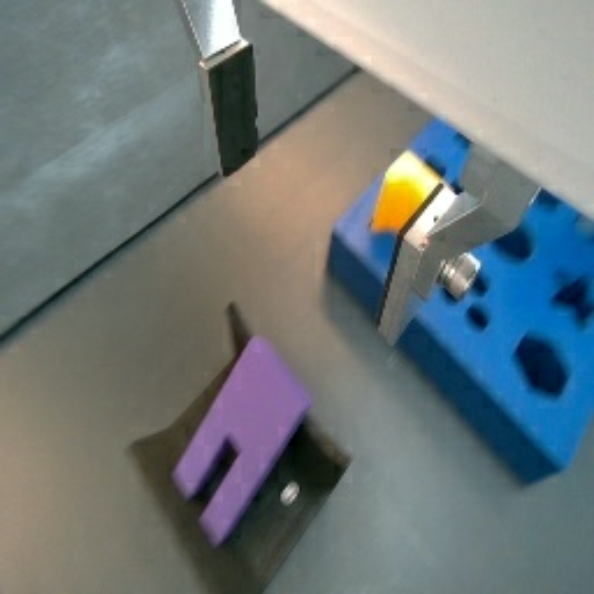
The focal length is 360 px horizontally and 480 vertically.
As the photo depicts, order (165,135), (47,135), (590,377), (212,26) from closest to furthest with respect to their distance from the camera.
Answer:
(212,26)
(590,377)
(47,135)
(165,135)

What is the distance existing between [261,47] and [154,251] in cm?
22.5

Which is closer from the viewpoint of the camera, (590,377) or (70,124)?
(590,377)

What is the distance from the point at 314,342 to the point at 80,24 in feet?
1.036

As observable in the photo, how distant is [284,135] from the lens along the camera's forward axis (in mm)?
452

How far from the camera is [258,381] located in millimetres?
247

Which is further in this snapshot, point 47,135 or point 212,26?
point 47,135

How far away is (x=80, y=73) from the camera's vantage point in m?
0.341

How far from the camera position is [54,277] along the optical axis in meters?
0.341

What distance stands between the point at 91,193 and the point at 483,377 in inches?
14.72

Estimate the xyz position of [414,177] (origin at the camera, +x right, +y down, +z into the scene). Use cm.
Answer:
(10.2, -7.4, 29.6)

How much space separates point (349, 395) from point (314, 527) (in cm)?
8.8

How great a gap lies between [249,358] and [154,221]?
0.669 ft

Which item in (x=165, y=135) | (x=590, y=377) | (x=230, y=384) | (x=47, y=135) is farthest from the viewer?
(x=165, y=135)

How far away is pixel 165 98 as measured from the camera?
381 mm

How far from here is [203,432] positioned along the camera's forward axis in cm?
26.1

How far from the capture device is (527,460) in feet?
0.923

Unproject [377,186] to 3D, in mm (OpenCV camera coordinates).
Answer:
(86, -82, 358)

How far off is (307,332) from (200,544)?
0.163 meters

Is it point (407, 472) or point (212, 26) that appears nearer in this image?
point (212, 26)

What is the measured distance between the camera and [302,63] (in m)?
0.463

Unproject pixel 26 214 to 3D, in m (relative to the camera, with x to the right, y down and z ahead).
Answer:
(-0.240, -0.056, 0.327)

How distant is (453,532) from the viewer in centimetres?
28.4
